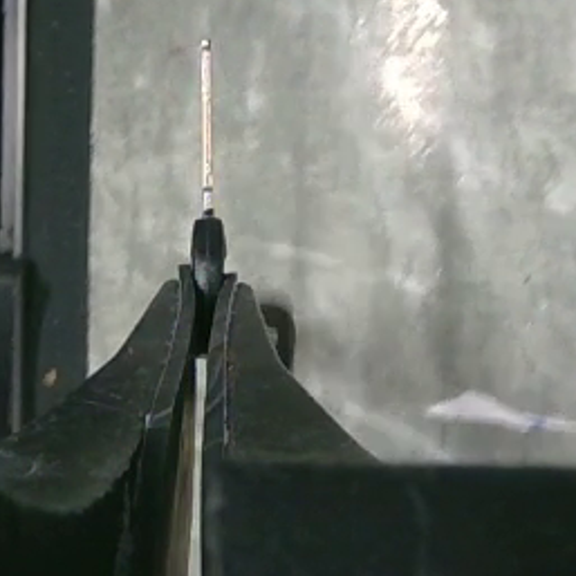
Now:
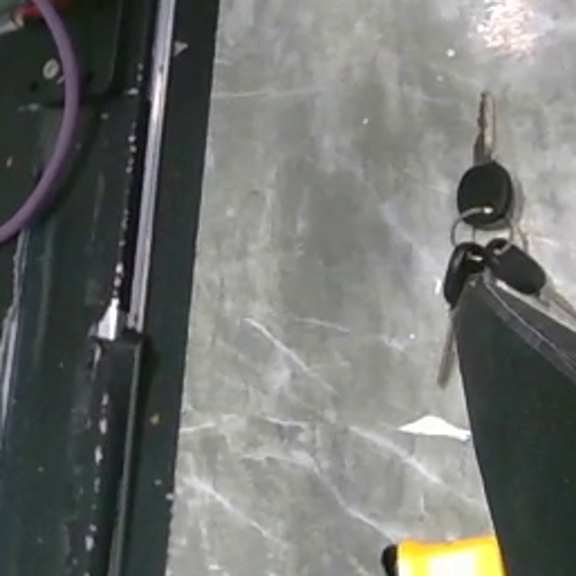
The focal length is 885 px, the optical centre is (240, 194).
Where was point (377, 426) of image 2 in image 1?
[388, 408]
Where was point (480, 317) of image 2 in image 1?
on the gripper
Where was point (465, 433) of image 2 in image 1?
[527, 419]
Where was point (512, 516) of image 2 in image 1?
on the gripper
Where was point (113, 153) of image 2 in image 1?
out of view
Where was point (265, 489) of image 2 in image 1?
hidden
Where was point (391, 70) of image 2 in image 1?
out of view
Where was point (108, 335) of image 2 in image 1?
out of view
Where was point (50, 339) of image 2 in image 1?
out of view
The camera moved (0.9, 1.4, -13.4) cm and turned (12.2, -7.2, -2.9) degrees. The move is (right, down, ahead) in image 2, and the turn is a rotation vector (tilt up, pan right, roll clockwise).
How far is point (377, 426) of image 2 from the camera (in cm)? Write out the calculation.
Same point in image 1: (388, 408)
Lens distortion: small
Corrected for the turn = (388, 408) rotated by (-12.2, 7.2, 2.9) degrees = (506, 644)
Parallax in y = 644 − 426 = 218 px
Pixels from centre = 644 − 194 = 450 px
Depth = (focal length × move down − pixels from centre × move ahead) ÷ parallax = (885 × 1.4 − 450 × (-13.4)) ÷ 218 = (1239 − (-6030)) ÷ 218 = 7269 ÷ 218 = 33.3 cm
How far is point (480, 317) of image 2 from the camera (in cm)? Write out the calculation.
Same point in image 1: it moves with the camera, so can't triangulate
Estimated depth ≈ 13.7 cm
